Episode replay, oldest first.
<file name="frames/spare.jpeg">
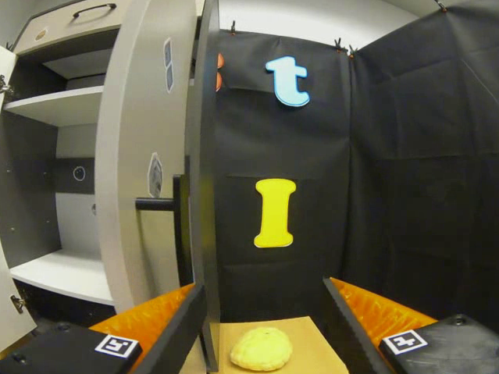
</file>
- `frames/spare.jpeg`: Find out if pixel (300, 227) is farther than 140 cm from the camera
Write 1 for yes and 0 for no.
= 0
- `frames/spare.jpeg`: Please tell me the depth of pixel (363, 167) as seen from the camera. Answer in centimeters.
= 96.5
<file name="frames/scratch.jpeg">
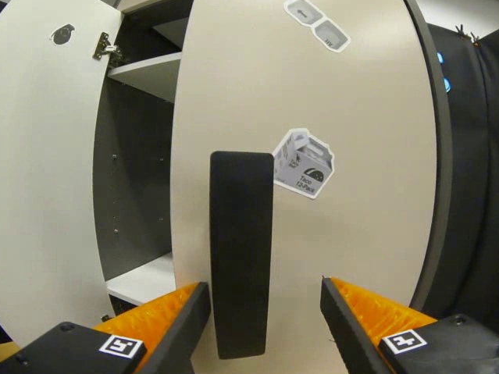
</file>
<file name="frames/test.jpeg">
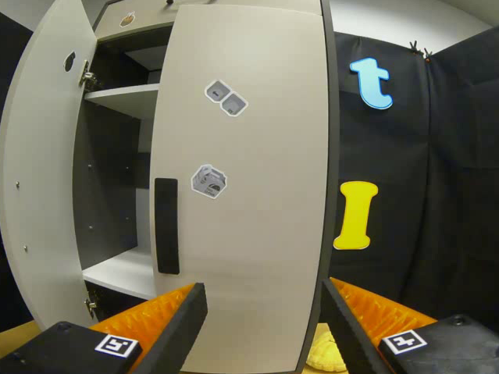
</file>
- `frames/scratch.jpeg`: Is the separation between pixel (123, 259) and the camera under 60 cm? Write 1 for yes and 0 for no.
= 1
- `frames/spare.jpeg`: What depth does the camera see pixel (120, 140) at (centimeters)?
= 13.1
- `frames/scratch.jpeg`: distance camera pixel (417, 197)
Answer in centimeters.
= 21.2
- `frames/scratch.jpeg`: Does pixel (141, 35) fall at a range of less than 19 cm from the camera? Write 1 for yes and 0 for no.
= 0
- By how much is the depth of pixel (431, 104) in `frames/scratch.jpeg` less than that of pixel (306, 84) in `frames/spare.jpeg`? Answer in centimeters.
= 81.2
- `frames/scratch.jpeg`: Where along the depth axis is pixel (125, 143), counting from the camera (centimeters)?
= 44.8
